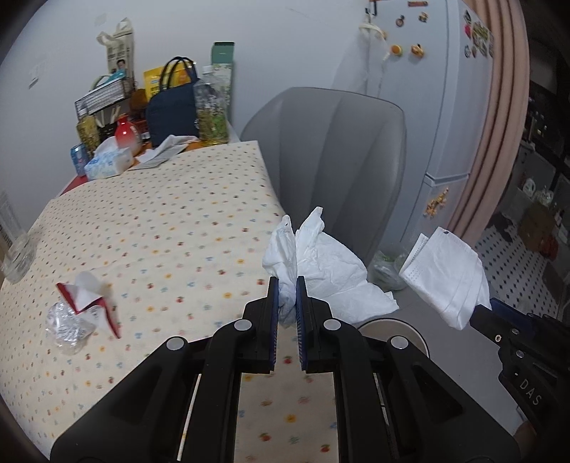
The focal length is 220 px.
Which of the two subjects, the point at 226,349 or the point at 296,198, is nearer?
the point at 226,349

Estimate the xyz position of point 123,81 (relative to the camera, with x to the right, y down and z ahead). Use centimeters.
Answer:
(-62.5, -57.0, 52.5)

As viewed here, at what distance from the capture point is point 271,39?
70.9 centimetres

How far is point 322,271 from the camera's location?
132mm

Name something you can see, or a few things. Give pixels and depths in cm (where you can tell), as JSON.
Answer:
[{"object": "red-and-white torn packet", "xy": [89, 297]}, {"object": "crumpled white tissue", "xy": [331, 263], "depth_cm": 13.7}, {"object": "dotted tablecloth", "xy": [160, 221], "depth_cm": 30.5}, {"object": "crumpled clear plastic wrapper", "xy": [66, 326]}, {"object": "navy bag", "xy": [169, 110], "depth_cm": 51.9}]

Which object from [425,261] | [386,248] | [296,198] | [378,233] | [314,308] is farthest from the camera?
[386,248]

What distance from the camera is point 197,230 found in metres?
0.289

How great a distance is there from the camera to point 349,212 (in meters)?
0.488

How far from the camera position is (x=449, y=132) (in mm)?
621

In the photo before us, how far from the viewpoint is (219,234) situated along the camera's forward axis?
28.4cm

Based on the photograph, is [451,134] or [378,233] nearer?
[378,233]

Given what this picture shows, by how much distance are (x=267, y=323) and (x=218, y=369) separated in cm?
3.0

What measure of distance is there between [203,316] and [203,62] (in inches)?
38.56

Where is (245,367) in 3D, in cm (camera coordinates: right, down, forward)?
(-1.3, 4.7, 6.2)

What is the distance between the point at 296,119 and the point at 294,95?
83 millimetres

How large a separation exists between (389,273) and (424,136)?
635 mm

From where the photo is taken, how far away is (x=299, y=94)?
54.6cm

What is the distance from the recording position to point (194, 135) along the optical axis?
0.591 m
